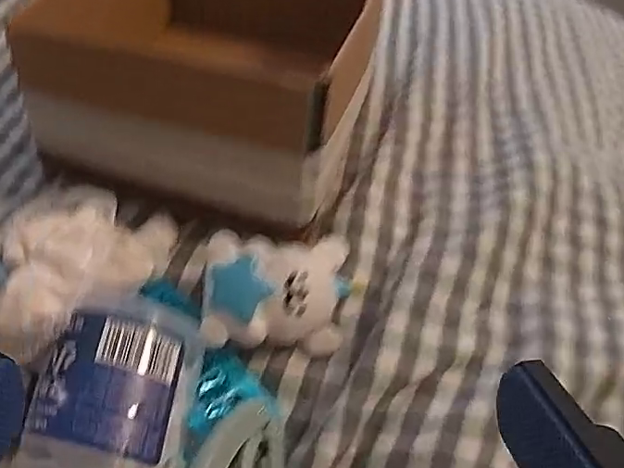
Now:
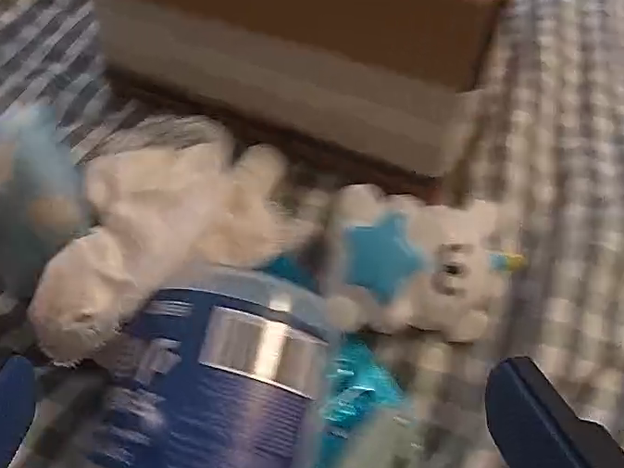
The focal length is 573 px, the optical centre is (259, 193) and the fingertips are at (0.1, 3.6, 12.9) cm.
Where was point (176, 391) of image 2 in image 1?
[78, 379]
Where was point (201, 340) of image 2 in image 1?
[96, 346]
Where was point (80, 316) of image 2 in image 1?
[13, 332]
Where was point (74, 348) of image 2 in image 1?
[20, 354]
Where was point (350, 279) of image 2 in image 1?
[214, 305]
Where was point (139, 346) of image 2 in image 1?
[56, 352]
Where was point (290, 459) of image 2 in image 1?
[160, 427]
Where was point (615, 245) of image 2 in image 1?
[456, 267]
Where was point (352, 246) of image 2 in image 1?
[212, 280]
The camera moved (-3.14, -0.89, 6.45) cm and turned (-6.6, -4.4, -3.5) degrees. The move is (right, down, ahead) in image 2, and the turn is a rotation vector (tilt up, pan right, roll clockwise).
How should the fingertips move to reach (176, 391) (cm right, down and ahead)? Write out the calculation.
Match in image 1: (78, 379)
Lens distortion: noticeable, but triangulation still works here
Without the rotation = (78, 379) rotated by (6.6, 4.4, 3.5) degrees = (121, 296)
Parallax in y = 296 - 391 = -95 px
Pixels from centre = 296 - 193 = 103 px
Depth = (focal length × move down - pixels from centre × move ahead) / parallax = (573 × (-0.89) - 103 × 6.45) / (-95) = (-509.97 - 664.35) / (-95) = -1174.32 / (-95) = 12.4 cm
Right of the camera ≈ -1.9 cm
Down from the camera ≈ 4.5 cm
From the fingertips = (right, down, depth) - fingertips = (-1.9, 4.5, 12.4) - (0.1, 3.6, 12.9) = (-2.0, 0.9, -0.5) cm
Is that point where the fingertips would close? yes
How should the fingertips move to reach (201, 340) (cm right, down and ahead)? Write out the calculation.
Match in image 1: (96, 346)
Lens distortion: small
Without the rotation = (96, 346) rotated by (6.6, 4.4, 3.5) degrees = (139, 267)
Parallax in y = 267 - 340 = -73 px
Pixels from centre = 267 - 193 = 74 px
Depth = (focal length × move down - pixels from centre × move ahead) / parallax = (573 × (-0.89) - 74 × 6.45) / (-73) = (-509.97 - 477.3) / (-73) = -987.27 / (-73) = 13.5 cm
Right of the camera = (x - centre x) × depth / focal length = (201 - 259) × 13.5 / 573 = -1.4 cm
Down from the camera = (y - centre y) × depth / focal length = (340 - 193) × 13.5 / 573 = 3.5 cm
From the fingertips = (right, down, depth) - fingertips = (-1.4, 3.5, 13.5) - (0.1, 3.6, 12.9) = (-1.5, -0.1, 0.6) cm
Is that point where the fingertips would close? maybe
